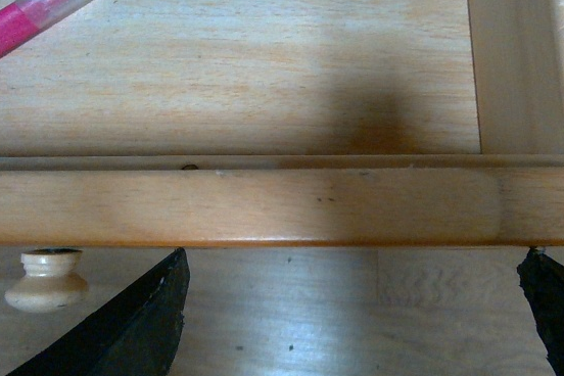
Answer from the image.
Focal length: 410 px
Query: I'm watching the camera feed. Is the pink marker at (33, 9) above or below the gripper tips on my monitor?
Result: Above.
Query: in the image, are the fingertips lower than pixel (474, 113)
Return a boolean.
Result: True.
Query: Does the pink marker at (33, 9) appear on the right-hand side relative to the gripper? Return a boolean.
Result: False
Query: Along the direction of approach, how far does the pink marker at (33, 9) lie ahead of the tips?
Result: 139mm.
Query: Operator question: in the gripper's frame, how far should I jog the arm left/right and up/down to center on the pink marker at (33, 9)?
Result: Left: 150mm, then up: 37mm.
